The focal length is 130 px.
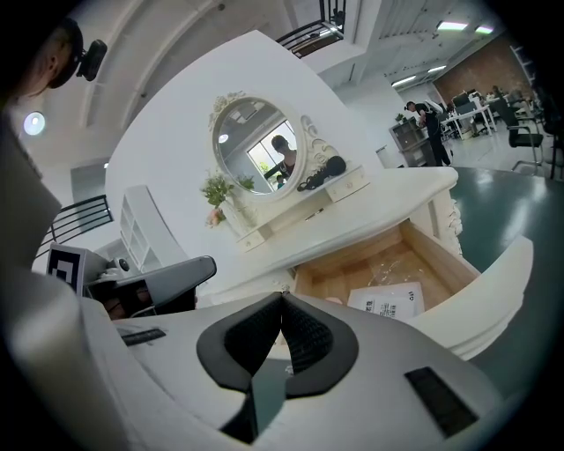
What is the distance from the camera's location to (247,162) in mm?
703

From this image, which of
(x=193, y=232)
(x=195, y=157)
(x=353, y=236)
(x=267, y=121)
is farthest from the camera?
(x=193, y=232)

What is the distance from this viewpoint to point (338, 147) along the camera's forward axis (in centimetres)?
53.7

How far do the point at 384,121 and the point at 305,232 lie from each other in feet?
12.847

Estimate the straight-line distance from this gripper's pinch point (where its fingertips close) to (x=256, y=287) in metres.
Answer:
0.344

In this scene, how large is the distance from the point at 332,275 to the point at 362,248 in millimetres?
115

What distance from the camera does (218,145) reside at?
0.695m

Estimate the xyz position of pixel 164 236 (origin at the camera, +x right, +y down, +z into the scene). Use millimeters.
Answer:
(-1141, 118, 1025)

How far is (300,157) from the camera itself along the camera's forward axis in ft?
1.927

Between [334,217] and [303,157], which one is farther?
[303,157]

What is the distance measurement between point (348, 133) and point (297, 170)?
12.07 inches

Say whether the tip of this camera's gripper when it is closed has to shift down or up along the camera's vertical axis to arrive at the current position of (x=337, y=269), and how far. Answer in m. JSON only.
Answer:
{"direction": "down", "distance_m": 0.081}

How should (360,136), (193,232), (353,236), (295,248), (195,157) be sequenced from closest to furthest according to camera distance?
(353,236) < (295,248) < (360,136) < (195,157) < (193,232)

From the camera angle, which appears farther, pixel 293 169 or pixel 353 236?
pixel 293 169

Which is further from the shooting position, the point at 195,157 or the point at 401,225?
the point at 195,157

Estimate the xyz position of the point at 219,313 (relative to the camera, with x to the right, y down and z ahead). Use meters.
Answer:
(-0.037, 0.052, 0.065)

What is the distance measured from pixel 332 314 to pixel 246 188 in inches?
30.04

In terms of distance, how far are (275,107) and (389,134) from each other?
355.0 cm

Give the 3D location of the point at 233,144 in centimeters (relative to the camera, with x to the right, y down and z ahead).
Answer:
(-28.6, -46.4, 68.3)

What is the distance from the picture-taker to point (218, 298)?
1.562 feet

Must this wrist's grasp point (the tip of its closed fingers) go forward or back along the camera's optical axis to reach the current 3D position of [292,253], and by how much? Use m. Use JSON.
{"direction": "forward", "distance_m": 0.230}

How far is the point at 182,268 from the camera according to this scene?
0.114 metres

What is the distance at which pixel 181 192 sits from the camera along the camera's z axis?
879 mm

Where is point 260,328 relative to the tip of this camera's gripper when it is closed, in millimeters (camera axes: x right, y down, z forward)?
(-7, 13, -35)

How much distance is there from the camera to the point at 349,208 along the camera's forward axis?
37.5 centimetres

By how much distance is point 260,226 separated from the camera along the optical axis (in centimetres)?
64.4

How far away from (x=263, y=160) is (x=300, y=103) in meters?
0.348
